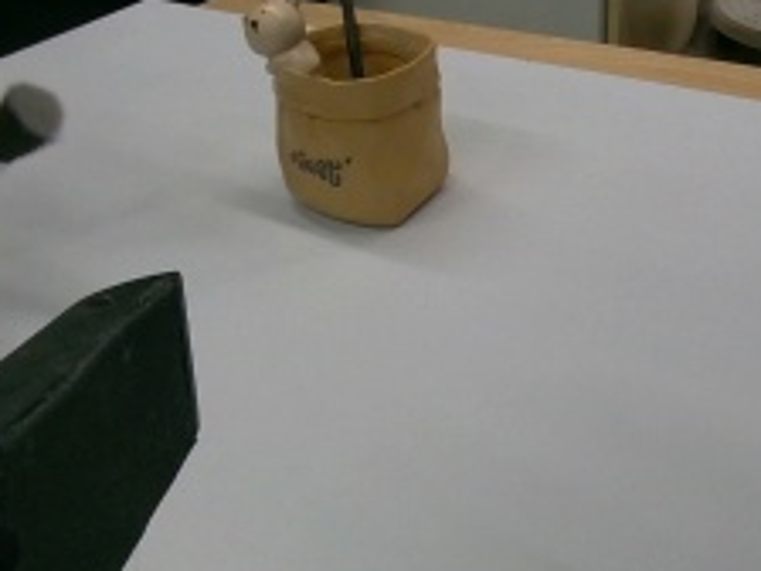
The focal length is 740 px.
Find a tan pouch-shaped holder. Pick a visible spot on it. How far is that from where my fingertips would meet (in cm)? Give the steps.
Where the fingertips would meet: pixel (515, 297), depth ~ 11.2 cm
Tan pouch-shaped holder: pixel (358, 130), depth ~ 32.4 cm
Ahead = object depth - fingertip depth = 32.4 - 11.2 = 21.2 cm
Right of the fingertips ~ -5.2 cm
Down from the fingertips ~ -6.0 cm
Straight-line distance = sqrt(ahead**2 + right**2 + down**2) = sqrt(21.2**2 + (-5.2)**2 + (-6.0)**2) = 22.6 cm
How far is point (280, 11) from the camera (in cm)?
31.9
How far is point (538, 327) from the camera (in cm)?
29.1
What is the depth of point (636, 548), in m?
0.213
